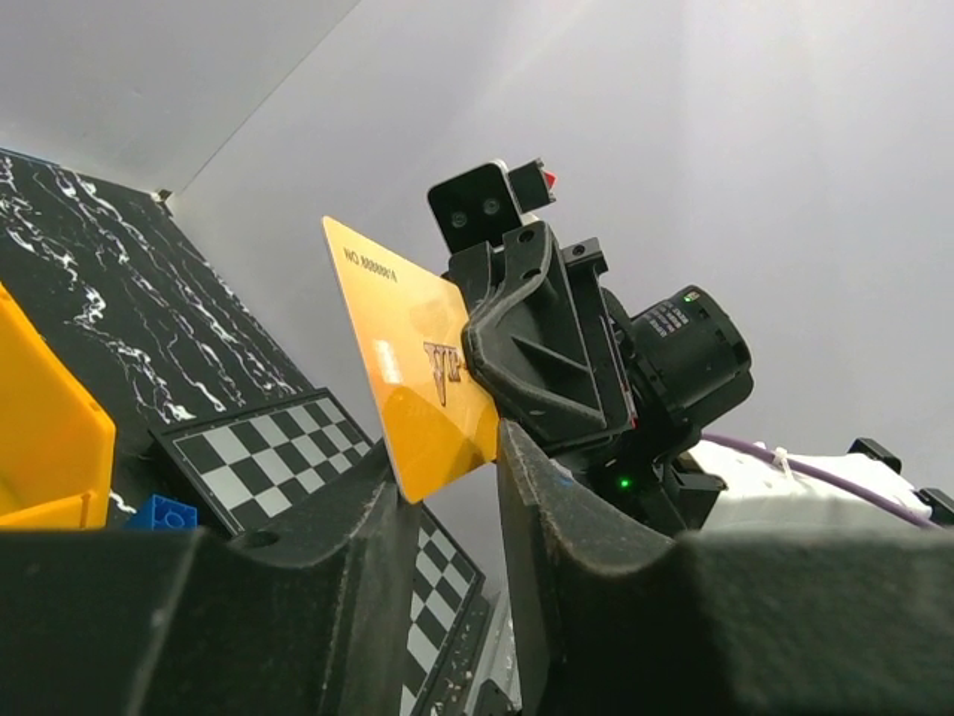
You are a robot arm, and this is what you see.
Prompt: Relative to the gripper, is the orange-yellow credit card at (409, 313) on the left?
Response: yes

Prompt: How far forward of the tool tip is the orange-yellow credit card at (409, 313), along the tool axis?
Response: roughly 0.9 cm

